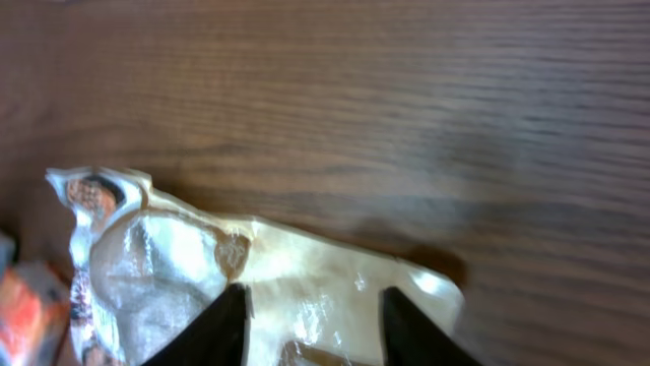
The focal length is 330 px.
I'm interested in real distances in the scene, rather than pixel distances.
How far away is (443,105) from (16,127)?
344 millimetres

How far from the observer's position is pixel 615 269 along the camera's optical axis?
0.12m

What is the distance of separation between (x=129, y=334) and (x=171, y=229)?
6.5 cm

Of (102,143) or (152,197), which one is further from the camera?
(102,143)

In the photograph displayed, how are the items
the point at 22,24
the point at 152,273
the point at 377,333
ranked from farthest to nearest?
the point at 22,24, the point at 152,273, the point at 377,333

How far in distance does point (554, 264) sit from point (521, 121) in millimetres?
57

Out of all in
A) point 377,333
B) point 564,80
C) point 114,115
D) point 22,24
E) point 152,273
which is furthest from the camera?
point 22,24

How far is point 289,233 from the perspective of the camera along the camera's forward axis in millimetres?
173

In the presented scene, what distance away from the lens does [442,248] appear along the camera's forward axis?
5.63 inches

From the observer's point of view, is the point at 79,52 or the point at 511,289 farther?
the point at 79,52

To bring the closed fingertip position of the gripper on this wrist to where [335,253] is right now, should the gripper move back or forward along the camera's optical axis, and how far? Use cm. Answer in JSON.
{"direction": "forward", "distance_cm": 6.6}

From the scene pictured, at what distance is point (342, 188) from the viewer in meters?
0.16

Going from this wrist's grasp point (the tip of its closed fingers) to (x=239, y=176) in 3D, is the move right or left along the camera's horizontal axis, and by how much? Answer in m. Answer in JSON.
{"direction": "left", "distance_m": 0.047}

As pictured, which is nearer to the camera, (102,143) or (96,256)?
(96,256)

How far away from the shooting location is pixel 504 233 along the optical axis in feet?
0.44

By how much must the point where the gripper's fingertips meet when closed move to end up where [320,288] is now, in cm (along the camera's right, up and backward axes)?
(-0.1, -1.7, -6.5)

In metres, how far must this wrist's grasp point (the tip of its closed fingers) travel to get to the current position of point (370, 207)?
0.07

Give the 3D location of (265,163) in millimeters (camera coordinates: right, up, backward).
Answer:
(-31, 10, -179)

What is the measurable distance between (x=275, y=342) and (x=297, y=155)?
97 mm

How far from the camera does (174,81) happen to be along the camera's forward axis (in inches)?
8.05

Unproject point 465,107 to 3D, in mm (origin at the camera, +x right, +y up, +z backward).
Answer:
(60, 31, -138)

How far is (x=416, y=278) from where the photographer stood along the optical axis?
147mm

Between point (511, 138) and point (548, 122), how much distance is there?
0.01 metres

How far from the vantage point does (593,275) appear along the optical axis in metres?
0.12

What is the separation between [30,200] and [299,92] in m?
0.26

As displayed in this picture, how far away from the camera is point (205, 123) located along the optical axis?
0.20m

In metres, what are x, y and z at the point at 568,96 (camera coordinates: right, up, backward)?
(0.093, 0.032, -0.123)
